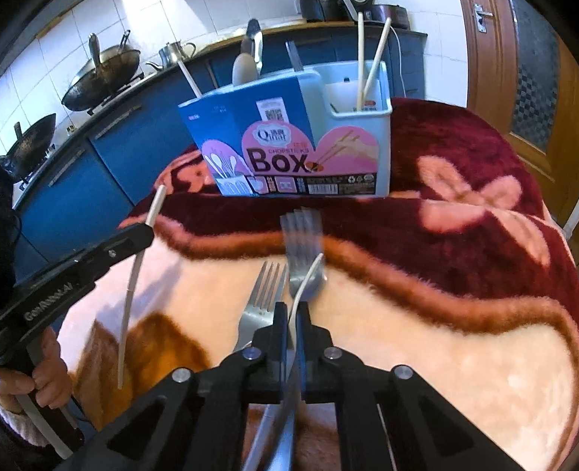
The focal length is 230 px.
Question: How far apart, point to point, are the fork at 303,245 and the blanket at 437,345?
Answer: Approximately 11.2 cm

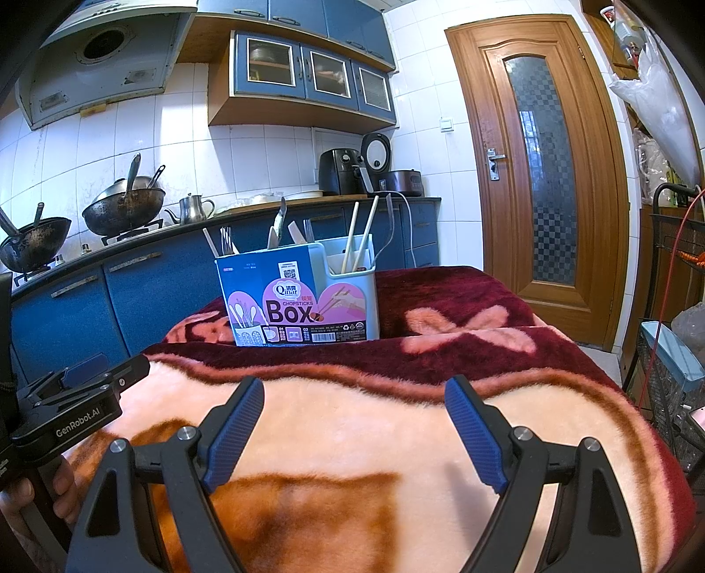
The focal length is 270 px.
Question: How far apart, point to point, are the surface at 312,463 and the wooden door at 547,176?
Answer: Approximately 150.6 cm

